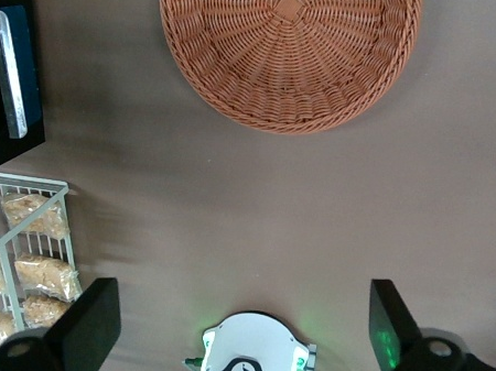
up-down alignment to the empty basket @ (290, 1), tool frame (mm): up 168
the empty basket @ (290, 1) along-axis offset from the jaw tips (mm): 377
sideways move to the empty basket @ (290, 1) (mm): right 27
